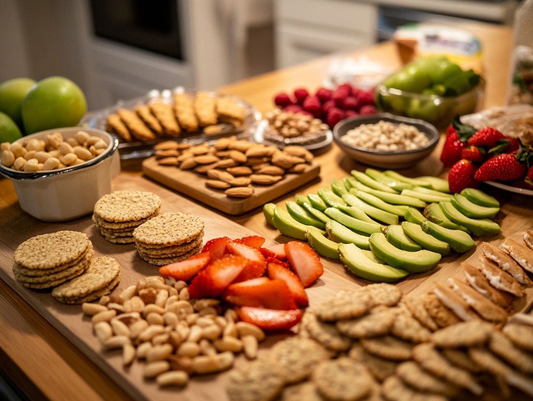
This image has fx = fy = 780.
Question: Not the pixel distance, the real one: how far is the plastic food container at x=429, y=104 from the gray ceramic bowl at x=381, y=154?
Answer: 0.18 m

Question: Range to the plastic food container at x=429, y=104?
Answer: 1.24 m

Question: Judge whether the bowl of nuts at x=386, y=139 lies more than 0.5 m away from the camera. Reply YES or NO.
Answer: YES

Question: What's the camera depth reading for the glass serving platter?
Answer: 1.20 m

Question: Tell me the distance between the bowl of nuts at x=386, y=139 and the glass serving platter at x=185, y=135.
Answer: 0.31 m

